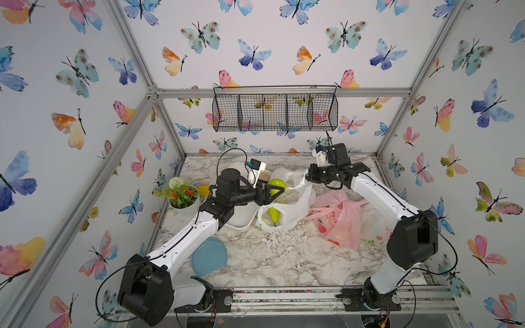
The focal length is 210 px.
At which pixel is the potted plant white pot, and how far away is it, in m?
(183, 197), 0.854 m
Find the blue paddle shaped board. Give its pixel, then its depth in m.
(216, 254), 0.862 m
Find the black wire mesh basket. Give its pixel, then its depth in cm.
(230, 109), 100.1 cm
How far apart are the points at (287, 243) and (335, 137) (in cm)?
66.1
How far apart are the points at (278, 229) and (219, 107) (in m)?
0.632
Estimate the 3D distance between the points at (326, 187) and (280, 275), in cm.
39.6
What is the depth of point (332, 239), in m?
0.848
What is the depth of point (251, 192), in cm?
67.0
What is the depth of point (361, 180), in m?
0.585
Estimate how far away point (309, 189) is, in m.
0.808
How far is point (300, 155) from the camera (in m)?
1.237
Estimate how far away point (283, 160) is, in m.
1.207
